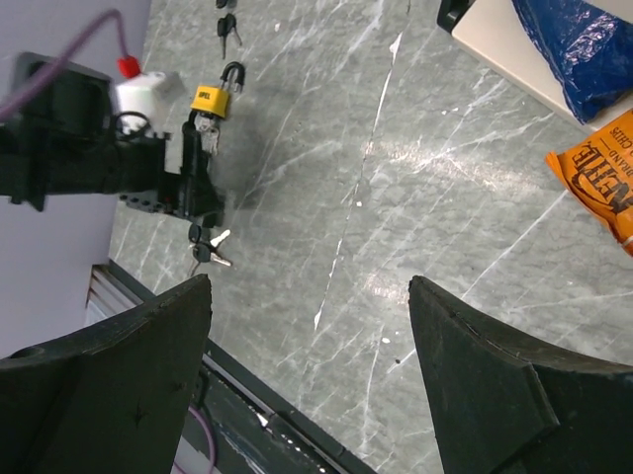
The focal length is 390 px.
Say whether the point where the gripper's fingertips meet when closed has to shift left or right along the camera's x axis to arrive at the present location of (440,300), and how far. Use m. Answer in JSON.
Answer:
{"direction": "right", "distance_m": 0.039}

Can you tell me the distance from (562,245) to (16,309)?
0.85 meters

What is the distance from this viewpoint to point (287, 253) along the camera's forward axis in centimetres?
47.1

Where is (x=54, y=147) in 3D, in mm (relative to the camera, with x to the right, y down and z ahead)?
(-235, -76, 337)

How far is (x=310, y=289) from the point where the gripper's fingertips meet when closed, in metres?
0.30

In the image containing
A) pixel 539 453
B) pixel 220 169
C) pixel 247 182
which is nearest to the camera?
pixel 539 453

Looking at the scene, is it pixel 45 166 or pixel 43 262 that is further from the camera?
pixel 43 262

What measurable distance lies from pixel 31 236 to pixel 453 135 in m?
0.71

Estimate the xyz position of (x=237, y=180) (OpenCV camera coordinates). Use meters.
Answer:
(-0.116, -0.074, 0.526)

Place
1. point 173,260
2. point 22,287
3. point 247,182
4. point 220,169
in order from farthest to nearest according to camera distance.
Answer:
point 22,287
point 173,260
point 220,169
point 247,182

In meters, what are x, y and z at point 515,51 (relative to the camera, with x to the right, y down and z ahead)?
(0.147, -0.140, 0.295)

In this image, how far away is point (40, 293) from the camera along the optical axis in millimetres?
715

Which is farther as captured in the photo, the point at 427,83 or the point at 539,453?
the point at 427,83

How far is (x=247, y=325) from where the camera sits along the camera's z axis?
1.679ft

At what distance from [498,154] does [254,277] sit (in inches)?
12.64

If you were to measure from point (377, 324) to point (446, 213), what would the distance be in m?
0.13

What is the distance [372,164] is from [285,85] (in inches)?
6.47

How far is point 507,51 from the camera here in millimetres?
298

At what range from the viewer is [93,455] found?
2.98 inches

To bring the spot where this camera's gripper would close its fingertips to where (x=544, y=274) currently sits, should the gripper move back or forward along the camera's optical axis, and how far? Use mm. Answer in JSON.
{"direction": "forward", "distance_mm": 159}

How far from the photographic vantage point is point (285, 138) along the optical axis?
47.5cm

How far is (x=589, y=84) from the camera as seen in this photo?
0.822ft

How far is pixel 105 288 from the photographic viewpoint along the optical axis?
2.452ft

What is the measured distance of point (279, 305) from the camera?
18.83 inches

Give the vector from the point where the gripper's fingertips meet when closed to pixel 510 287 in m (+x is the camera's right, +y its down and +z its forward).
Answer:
(0.162, 0.026, 0.174)

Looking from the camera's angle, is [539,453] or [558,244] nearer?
[539,453]

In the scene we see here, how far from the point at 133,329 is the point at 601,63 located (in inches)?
11.78
